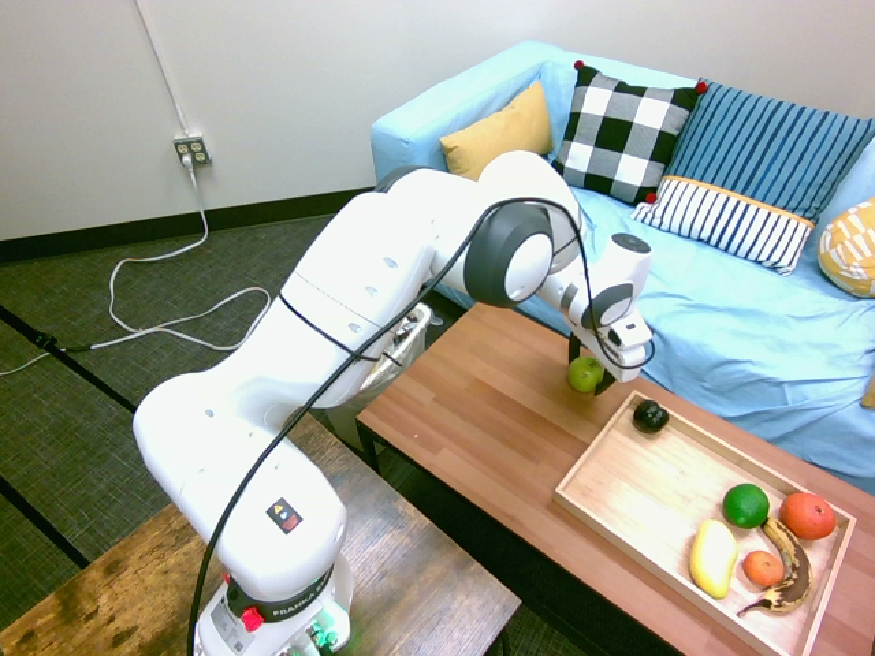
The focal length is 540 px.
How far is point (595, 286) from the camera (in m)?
0.857
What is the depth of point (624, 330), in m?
0.952
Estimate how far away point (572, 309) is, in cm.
88.0
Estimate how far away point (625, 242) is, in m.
0.881
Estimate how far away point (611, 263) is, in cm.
87.3
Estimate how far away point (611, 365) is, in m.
1.007
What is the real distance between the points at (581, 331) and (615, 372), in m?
0.111
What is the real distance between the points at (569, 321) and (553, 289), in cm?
22.4
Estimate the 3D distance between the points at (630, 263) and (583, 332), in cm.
22.5
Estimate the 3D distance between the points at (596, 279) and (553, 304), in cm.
8.6
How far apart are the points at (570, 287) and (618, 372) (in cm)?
22.0
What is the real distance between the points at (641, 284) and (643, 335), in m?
0.094
